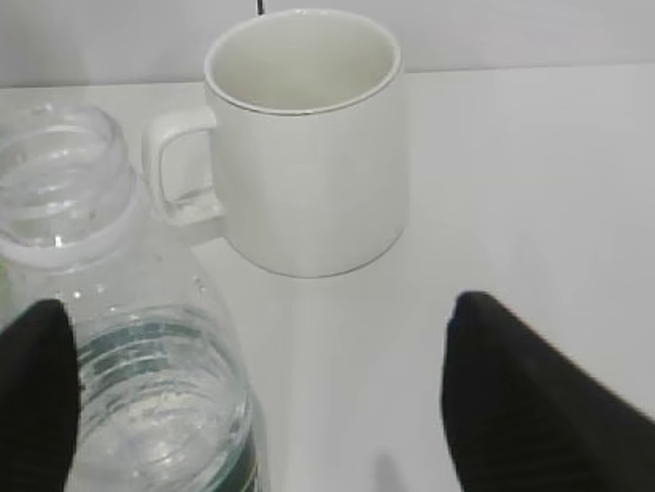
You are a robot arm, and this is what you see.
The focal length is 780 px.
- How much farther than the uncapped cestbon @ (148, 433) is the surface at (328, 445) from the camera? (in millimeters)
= 108
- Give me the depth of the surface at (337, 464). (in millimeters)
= 274
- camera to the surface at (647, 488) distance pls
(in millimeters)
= 74
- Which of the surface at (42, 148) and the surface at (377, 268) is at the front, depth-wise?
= surface at (42, 148)
